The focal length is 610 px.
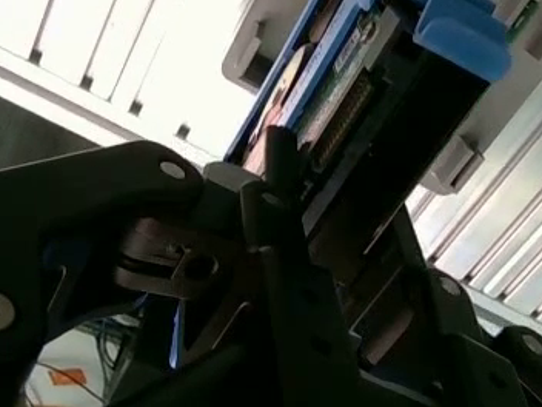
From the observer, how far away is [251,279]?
9.8cm

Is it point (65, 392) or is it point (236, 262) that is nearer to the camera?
point (236, 262)

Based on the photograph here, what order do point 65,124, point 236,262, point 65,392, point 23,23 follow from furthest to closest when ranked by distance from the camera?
point 65,392 → point 65,124 → point 23,23 → point 236,262

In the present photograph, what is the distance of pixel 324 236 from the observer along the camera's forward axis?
0.447 feet

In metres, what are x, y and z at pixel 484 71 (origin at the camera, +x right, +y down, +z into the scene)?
(0.040, -0.025, 0.115)

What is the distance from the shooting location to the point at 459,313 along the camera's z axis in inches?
4.56

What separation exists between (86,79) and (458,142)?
282mm

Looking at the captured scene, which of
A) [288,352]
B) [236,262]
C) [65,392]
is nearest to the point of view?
[288,352]

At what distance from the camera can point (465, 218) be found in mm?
504

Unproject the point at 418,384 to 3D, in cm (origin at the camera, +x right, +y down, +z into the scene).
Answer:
(2.6, 3.2, 10.6)

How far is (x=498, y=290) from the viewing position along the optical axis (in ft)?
1.759

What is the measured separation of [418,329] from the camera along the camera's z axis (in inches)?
4.50

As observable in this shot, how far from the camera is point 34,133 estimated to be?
136.6 cm

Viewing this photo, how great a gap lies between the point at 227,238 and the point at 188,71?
0.362 m

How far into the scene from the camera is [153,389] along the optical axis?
0.074m

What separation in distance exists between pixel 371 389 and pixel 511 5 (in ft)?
1.250

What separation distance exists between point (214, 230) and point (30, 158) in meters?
1.394

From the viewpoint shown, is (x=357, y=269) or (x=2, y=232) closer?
(x=2, y=232)

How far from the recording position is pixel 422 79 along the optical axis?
0.120m

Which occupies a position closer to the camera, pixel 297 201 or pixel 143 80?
pixel 297 201

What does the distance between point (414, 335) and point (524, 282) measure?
1.519ft

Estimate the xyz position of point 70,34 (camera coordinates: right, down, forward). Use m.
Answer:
(-0.144, -0.120, 0.444)

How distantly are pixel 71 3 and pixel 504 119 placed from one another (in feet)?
1.061
